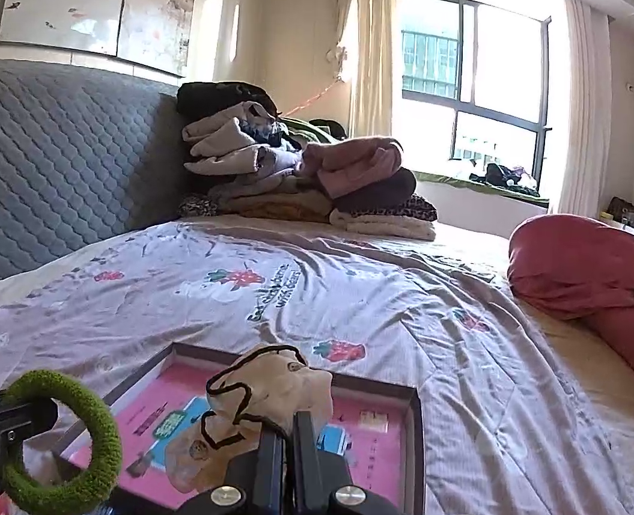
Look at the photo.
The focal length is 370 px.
1. Does the camera see the spot at pixel [483, 114] from a shorter distance than the spot at pixel [185, 184]? (yes/no)
No
2. How far off is the spot at pixel [383, 240] from whoever took this picture?
Close to 115.5 centimeters.
3. Hey, which is nearer the camera, the spot at pixel [10, 423] or the spot at pixel [588, 449]?
I'd say the spot at pixel [10, 423].
4. What distance is the spot at pixel [338, 395] from the camera at?
It's about 39.2 centimeters away.
5. Estimate the distance from the camera to the spot at pixel [540, 491].
It's about 25.3 centimeters away.
